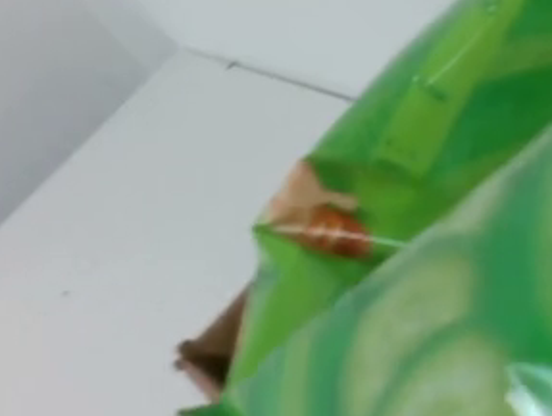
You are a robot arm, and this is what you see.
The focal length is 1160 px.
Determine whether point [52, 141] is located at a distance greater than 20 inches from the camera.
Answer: Yes.
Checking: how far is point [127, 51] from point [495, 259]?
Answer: 43.1 inches.
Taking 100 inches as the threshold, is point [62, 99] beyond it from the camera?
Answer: No.
